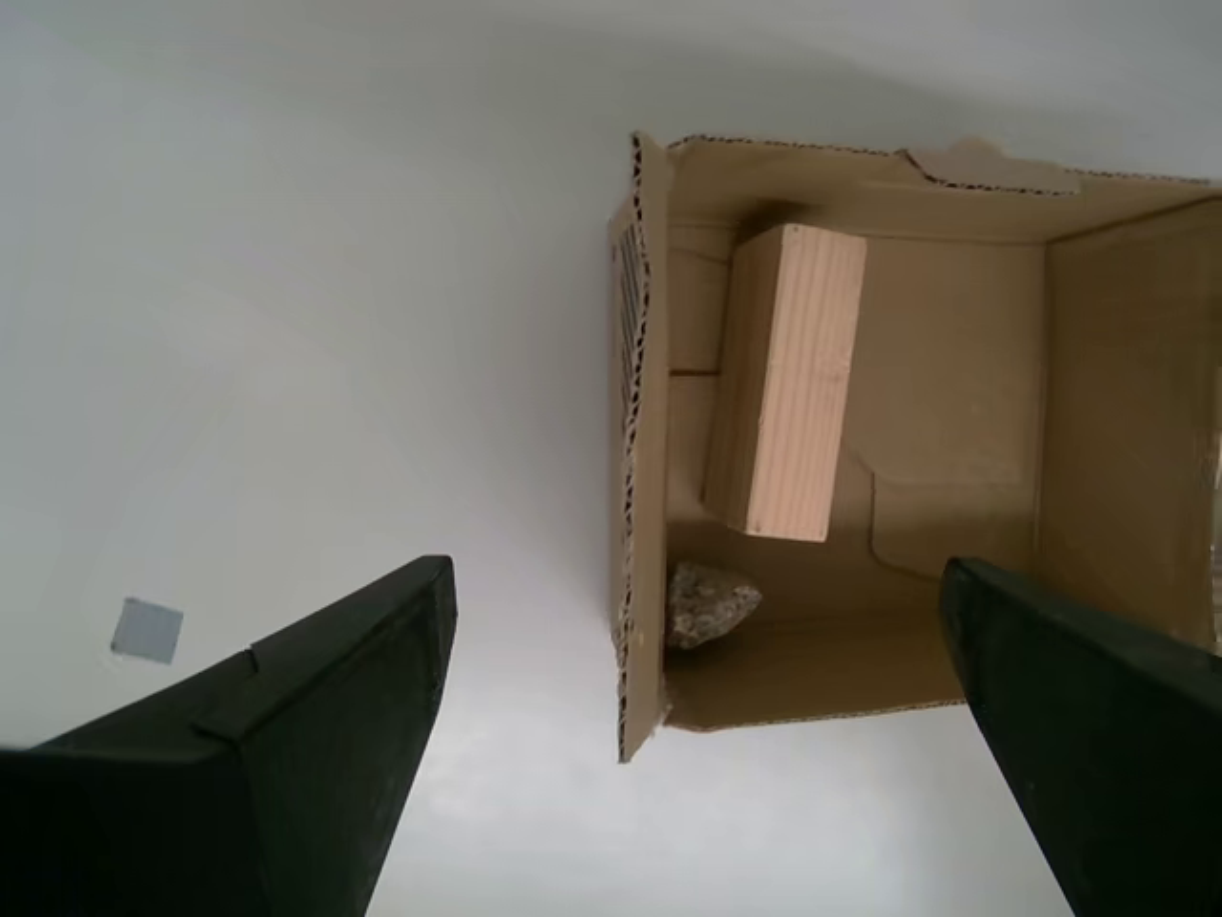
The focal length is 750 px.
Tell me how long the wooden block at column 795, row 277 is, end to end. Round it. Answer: close to 5 in
